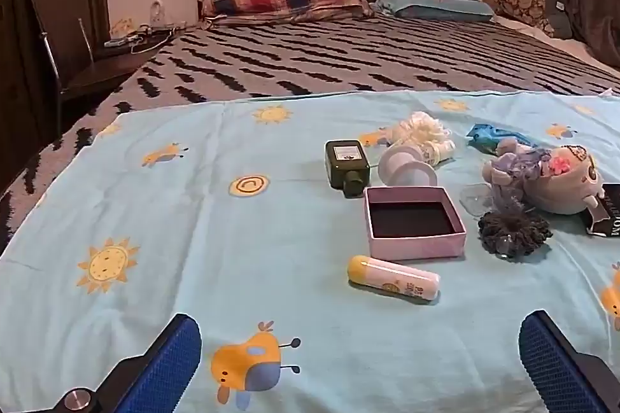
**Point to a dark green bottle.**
(x=345, y=166)

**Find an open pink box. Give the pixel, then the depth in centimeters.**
(x=414, y=221), 34.1 centimetres

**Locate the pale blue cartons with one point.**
I can't spot any pale blue cartons.

